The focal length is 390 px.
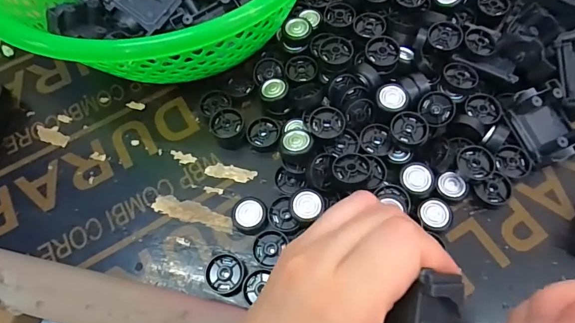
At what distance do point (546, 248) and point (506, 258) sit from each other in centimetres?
2.9

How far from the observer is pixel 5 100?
31.2 cm

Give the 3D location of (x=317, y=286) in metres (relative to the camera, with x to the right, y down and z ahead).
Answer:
(0.011, 0.046, 0.144)

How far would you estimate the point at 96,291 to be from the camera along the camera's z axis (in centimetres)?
24.9

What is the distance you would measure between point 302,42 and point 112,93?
6.24 inches

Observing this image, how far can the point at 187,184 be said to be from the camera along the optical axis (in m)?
0.284

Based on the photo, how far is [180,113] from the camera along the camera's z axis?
30.8 cm

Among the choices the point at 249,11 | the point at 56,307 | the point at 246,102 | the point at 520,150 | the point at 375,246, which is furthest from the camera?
the point at 246,102

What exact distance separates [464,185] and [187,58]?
201 mm

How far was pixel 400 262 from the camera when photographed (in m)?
0.138

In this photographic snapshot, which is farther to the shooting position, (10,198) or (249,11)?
(10,198)

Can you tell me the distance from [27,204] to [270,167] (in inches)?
6.88

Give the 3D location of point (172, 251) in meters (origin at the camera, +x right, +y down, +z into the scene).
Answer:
(-0.076, 0.060, 0.264)

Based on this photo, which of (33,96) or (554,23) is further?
(33,96)

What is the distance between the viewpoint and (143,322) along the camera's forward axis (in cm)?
23.5

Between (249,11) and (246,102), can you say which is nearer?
(249,11)

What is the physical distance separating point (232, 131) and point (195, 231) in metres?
0.074

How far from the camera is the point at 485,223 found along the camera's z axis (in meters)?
0.259

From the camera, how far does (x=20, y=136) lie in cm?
30.7

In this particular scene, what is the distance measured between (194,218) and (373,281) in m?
0.166

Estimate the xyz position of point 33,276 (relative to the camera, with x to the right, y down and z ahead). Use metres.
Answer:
(-0.163, 0.074, 0.257)

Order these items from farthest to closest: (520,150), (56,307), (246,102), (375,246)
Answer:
(246,102) > (520,150) > (56,307) > (375,246)

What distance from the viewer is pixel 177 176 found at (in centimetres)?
28.6
